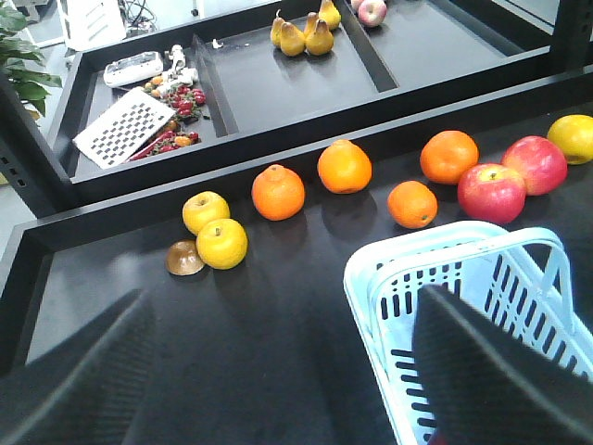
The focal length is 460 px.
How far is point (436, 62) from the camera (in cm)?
109.9
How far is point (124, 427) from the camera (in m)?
0.107
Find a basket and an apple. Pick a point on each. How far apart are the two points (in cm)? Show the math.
Basket: at (396, 271), depth ≈ 39.0 cm
Apple: at (540, 161), depth ≈ 68.0 cm
Difference in the image plane ≈ 30.6 cm
Depth difference = 68.0 − 39.0 = 29.0 cm
Distance = √(difference in the image plane² + depth difference²) = √(30.6² + 29.0²) = 42.2 cm
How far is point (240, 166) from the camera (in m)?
0.828
